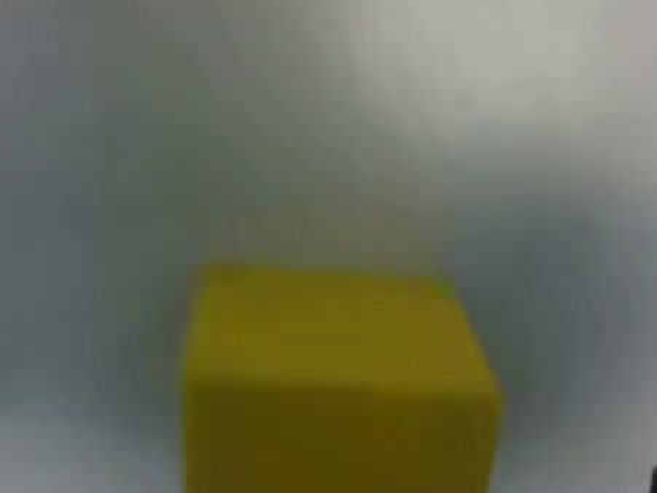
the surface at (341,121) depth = 139 millimeters
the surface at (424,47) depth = 135 millimeters
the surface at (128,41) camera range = 133 millimeters
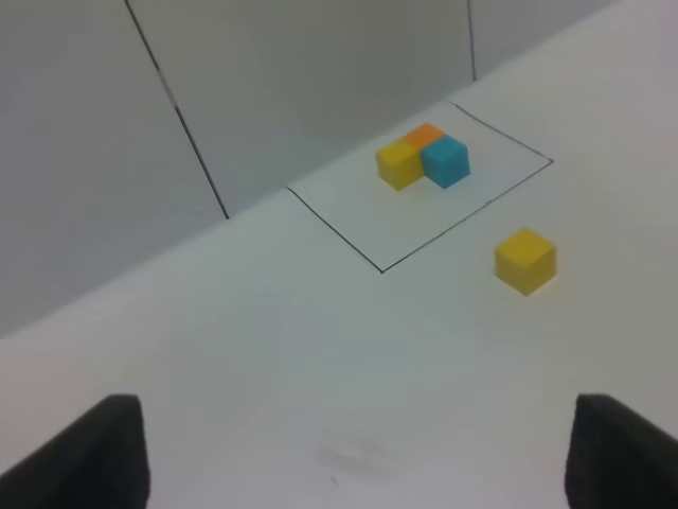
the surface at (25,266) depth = 691 millimeters
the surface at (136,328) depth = 693 millimeters
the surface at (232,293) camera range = 690 millimeters
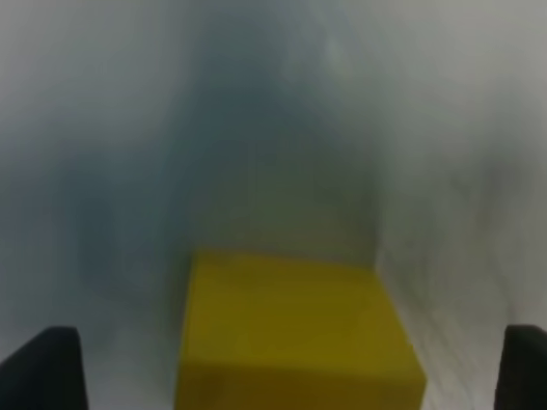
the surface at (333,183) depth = 128 millimeters
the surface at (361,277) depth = 136 millimeters
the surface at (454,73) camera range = 121 millimeters
